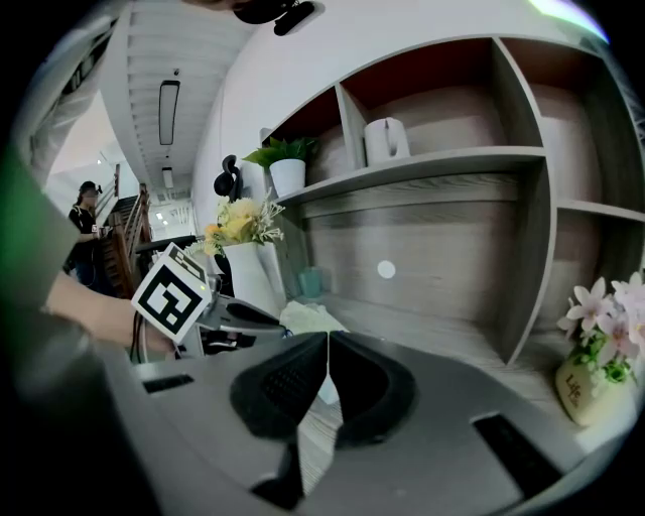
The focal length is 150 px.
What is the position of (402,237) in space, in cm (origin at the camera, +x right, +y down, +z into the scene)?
(18.3, -4.8, 34.3)

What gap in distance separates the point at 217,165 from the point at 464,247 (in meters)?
1.838

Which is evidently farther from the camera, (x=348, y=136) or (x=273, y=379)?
(x=348, y=136)

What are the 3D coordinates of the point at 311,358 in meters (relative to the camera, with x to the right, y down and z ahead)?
(-0.008, 0.058, 0.079)

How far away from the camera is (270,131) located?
1.180 ft

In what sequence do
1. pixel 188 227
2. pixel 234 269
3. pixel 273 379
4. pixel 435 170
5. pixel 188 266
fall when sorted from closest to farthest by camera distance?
pixel 273 379, pixel 188 266, pixel 435 170, pixel 234 269, pixel 188 227

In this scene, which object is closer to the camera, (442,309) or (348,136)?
(348,136)

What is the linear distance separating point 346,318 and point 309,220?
34.3 centimetres

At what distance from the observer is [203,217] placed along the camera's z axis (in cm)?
216.7

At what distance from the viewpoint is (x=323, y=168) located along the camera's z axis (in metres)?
0.439

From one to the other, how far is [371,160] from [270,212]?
225mm

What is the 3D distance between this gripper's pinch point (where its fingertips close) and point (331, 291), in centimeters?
44.5

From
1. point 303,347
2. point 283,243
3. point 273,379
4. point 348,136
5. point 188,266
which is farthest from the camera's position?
point 283,243

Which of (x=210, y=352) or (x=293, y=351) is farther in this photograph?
(x=210, y=352)

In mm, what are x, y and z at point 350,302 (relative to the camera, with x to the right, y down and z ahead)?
(74, 141, 460)

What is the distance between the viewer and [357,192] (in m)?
0.371

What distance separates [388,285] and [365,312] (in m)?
0.098

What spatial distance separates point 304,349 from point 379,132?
1.059 feet

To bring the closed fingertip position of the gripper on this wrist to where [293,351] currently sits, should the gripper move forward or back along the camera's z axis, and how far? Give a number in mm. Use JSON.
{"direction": "back", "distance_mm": 38}

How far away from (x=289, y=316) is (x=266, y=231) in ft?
0.570

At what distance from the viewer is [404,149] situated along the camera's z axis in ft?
0.712

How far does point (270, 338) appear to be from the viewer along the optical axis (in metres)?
0.186

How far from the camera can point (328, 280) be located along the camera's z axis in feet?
1.781

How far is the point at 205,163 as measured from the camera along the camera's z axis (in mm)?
1551

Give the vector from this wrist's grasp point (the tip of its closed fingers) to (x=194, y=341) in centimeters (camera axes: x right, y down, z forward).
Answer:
(-12.6, 3.1, 0.7)

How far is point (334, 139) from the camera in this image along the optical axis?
387 mm

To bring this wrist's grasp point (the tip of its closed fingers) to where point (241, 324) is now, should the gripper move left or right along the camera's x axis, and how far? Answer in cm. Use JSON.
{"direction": "left", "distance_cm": 9.7}
